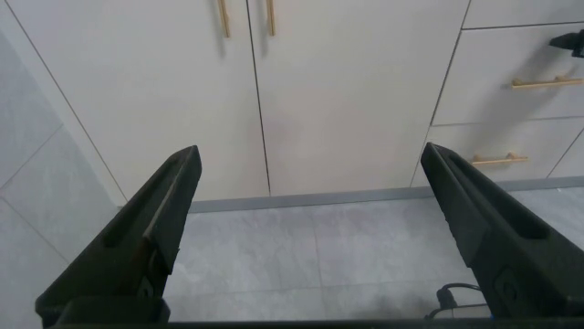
Which sits in front relative to the camera, the cabinet doors at [246, 91] or pixel [247, 200]? Answer: cabinet doors at [246, 91]
Is pixel [307, 85] farther from the camera than pixel [275, 237], or is it the other way around? Answer: pixel [275, 237]
How far away does pixel [527, 42] sit from the point where this was shot? Use metres. Answer: 0.616
